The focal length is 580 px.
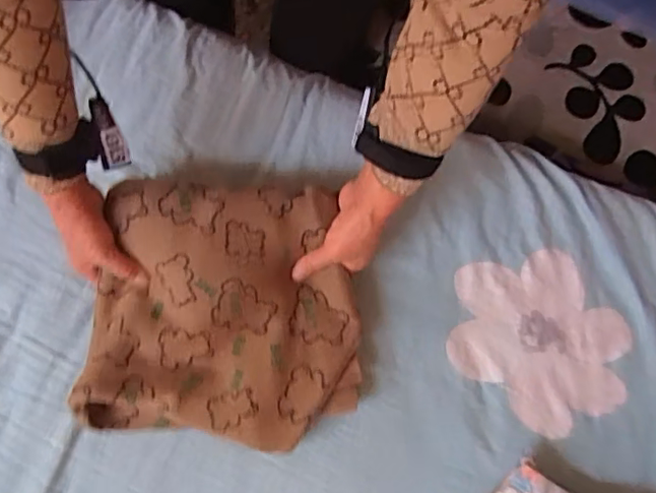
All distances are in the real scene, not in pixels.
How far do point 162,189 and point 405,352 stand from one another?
1.039 ft

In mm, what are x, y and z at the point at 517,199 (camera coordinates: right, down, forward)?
(225, -56, 717)

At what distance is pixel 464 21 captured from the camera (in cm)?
42.2

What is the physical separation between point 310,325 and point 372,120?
0.731 feet

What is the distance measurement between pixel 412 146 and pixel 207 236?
221 millimetres

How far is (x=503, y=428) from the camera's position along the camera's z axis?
63.1 cm

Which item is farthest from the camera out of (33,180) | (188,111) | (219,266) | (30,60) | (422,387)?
(188,111)

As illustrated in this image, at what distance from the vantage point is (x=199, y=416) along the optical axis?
0.583 metres

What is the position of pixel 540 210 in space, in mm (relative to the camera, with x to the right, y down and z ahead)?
(248, -42, 707)

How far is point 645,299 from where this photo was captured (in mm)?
679

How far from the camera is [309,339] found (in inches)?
23.94

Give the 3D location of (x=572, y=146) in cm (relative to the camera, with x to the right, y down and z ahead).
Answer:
(34.7, -14.3, 86.4)

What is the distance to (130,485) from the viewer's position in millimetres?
590

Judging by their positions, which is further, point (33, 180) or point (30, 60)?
point (33, 180)

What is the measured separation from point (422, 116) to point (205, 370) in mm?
331

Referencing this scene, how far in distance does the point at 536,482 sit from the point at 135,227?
471mm

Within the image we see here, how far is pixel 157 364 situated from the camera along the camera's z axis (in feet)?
1.909

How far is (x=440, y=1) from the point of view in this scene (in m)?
0.424

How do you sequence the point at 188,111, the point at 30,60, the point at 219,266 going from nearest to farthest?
the point at 30,60 → the point at 219,266 → the point at 188,111

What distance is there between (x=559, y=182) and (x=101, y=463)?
24.15 inches

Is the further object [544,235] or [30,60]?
[544,235]

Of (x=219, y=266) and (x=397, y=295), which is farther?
(x=397, y=295)

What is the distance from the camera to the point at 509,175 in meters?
0.729
